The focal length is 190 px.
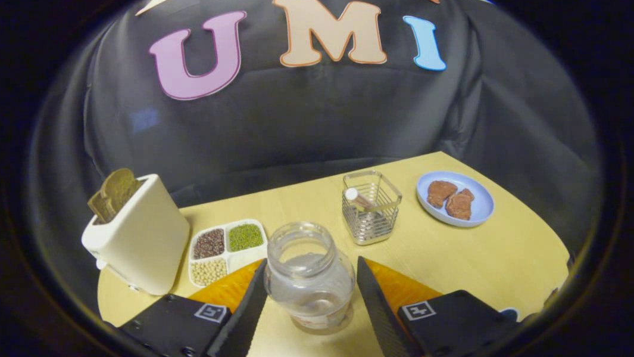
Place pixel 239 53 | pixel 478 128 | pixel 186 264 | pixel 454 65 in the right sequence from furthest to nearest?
pixel 478 128 > pixel 454 65 > pixel 239 53 > pixel 186 264

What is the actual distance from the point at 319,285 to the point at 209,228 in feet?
0.996

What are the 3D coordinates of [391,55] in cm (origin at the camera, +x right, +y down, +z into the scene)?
(24.6, -47.6, 49.4)

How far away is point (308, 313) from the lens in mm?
104

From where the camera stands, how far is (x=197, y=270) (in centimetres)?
23.8

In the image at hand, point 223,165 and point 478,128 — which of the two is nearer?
point 223,165

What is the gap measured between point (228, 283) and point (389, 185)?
26.9 centimetres

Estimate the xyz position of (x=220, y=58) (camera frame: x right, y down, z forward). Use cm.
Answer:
(-25.7, -37.1, 37.5)

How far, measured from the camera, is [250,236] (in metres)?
0.309

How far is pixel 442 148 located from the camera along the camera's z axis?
0.736 metres

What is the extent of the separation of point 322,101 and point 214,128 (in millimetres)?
319

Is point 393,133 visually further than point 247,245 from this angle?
Yes

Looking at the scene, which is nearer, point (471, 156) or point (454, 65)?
point (454, 65)

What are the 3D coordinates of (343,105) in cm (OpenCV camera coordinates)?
(7.8, -25.2, 54.9)

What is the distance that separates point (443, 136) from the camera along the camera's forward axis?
70.7 cm

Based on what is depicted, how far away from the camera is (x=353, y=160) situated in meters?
0.646

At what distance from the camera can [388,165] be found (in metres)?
0.535

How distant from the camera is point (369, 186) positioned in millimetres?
336

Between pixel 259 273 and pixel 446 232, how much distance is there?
33.9cm

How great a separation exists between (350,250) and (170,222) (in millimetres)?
333

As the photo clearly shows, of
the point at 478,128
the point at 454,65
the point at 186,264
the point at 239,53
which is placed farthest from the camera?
the point at 478,128

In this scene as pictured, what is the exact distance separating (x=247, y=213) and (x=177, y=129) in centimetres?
35.5

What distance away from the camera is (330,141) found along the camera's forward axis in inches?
23.38
